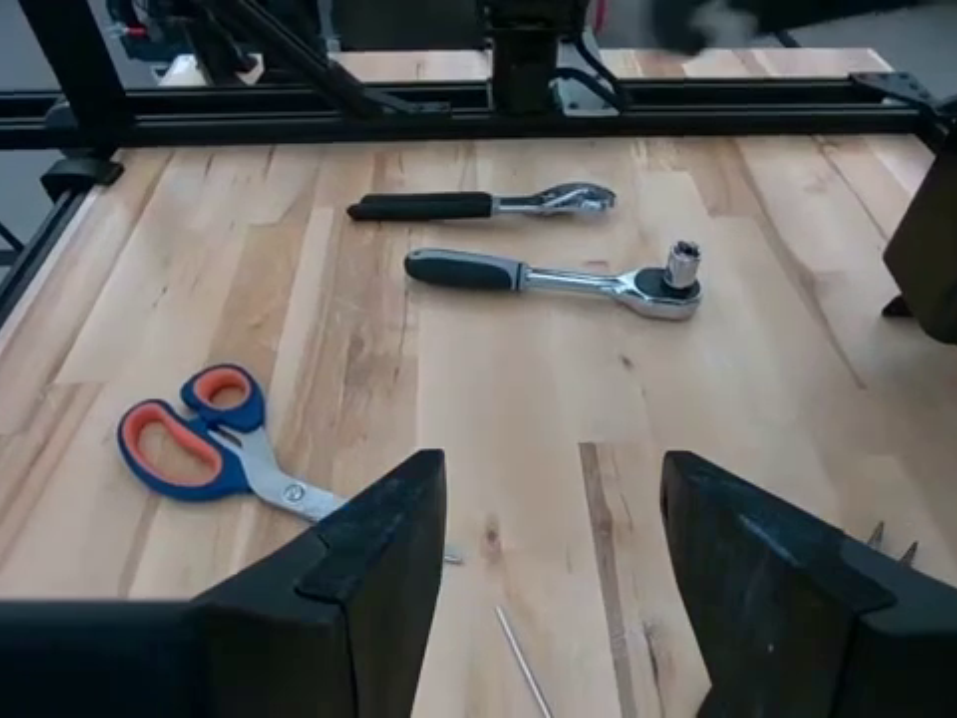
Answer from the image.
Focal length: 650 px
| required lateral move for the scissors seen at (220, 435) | left |
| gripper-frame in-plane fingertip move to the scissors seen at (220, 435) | left 161 mm / down 105 mm |
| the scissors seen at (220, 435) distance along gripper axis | 219 mm |
